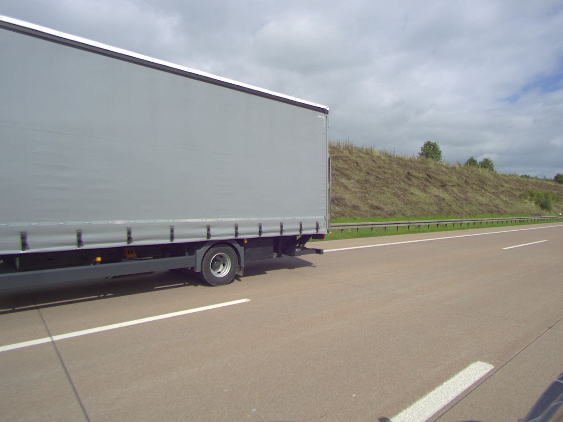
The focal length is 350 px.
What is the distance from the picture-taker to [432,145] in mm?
66954

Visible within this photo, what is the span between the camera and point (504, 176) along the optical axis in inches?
2911

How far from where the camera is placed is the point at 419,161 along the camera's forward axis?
170 feet

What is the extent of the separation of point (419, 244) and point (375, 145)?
3300cm

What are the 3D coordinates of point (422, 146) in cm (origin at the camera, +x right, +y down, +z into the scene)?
(2764, -1220, 6787)

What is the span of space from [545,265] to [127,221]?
10.1 meters

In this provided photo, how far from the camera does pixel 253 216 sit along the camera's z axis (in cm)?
713

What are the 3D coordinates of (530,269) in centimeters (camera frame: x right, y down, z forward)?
(612, 138, 854)

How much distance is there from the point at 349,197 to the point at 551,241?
14536 millimetres

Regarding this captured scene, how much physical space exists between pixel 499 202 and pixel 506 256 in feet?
146

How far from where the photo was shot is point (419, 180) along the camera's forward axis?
42.0 m

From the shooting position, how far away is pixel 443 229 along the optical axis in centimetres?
2439

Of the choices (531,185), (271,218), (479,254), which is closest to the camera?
(271,218)

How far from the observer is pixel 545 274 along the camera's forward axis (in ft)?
25.9

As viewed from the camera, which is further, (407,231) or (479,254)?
(407,231)

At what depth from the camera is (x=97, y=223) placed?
5.28 metres

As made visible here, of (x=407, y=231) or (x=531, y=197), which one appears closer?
(x=407, y=231)

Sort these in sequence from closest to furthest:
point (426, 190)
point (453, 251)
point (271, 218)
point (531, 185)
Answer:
point (271, 218)
point (453, 251)
point (426, 190)
point (531, 185)

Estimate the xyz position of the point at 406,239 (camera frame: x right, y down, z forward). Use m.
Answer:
(6.05, 1.32, 16.88)

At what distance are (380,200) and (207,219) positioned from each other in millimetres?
26589

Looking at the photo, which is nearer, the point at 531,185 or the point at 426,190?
the point at 426,190

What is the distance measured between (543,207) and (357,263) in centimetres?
6656

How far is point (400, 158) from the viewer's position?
4847 cm
